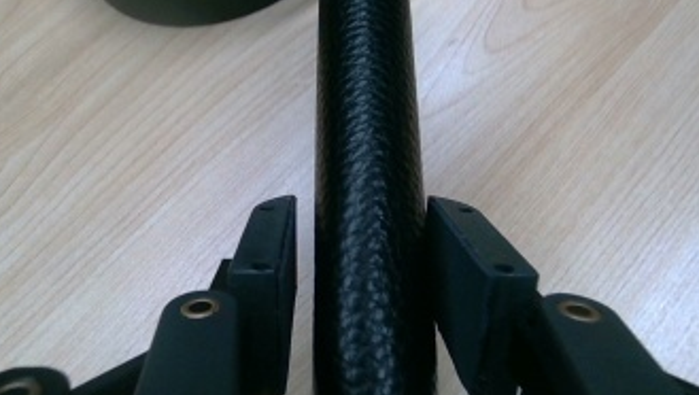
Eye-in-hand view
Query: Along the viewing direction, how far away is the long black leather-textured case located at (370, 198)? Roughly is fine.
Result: around 4 inches
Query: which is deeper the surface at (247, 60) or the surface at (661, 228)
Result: the surface at (247, 60)
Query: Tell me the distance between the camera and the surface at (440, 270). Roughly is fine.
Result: around 4 inches
